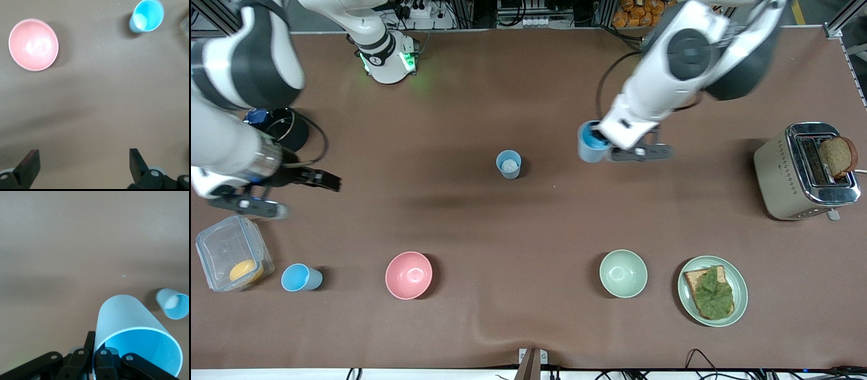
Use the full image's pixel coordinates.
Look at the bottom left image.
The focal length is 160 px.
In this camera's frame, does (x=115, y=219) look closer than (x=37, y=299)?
Yes

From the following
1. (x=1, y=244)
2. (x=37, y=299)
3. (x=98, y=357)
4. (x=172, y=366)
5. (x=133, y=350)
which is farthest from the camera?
(x=37, y=299)

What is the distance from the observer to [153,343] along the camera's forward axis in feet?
0.567

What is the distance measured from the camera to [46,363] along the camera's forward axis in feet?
0.343

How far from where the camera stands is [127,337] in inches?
8.04

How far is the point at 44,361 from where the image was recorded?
0.107 metres

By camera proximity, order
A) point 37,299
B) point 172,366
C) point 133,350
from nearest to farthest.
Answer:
1. point 172,366
2. point 133,350
3. point 37,299

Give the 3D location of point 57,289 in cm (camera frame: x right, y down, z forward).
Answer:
(-10.9, 1.2, 46.7)

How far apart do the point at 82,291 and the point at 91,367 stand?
34.7 cm

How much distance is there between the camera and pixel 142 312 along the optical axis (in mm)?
145

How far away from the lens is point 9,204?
0.401 m

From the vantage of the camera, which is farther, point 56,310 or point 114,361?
point 56,310

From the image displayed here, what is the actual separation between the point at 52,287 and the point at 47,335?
0.542ft

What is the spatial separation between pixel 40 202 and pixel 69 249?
0.435ft

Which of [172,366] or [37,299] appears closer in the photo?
[172,366]

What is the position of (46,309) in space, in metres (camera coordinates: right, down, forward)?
(-0.146, 0.073, 0.485)

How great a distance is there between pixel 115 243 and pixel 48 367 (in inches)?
14.92

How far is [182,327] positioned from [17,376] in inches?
21.81

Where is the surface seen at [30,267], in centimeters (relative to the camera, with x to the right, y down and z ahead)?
(-17.7, -5.0, 44.7)

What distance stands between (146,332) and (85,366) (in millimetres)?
115

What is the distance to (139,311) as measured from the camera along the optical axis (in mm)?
146

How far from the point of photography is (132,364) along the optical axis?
10.0 centimetres

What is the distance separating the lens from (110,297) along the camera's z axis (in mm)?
476
